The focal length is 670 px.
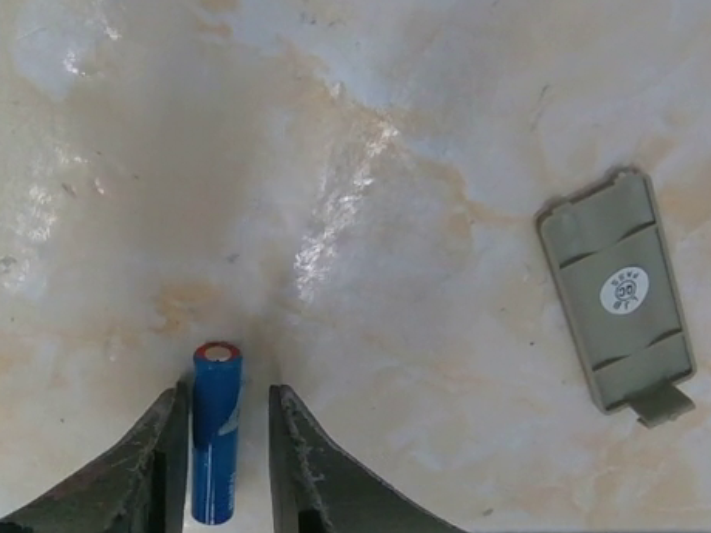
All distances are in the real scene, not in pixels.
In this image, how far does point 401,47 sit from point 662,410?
10.3 cm

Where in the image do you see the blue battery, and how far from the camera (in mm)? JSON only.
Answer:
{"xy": [215, 431], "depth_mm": 142}

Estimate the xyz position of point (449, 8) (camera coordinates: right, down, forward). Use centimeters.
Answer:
(1.6, -4.7, 12.8)

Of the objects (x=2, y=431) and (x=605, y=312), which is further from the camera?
(x=605, y=312)

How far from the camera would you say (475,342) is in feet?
0.514

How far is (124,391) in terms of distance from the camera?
0.141 meters

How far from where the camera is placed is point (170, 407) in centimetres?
11.9

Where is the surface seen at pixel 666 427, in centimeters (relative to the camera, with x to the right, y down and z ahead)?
(7.7, 4.1, 17.9)

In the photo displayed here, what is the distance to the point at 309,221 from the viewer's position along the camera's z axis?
137mm

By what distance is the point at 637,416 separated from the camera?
175 mm

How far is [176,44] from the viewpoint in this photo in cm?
11.9

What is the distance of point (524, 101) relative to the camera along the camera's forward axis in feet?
0.453

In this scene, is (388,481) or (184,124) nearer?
(184,124)

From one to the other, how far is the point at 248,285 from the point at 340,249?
2.1 centimetres

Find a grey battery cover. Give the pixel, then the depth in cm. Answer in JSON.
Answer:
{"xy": [615, 306], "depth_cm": 15.9}

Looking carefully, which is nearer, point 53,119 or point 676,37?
point 53,119

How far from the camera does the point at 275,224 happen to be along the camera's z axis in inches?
5.33

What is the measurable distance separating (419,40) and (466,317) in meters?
0.060

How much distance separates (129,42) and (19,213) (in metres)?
0.039
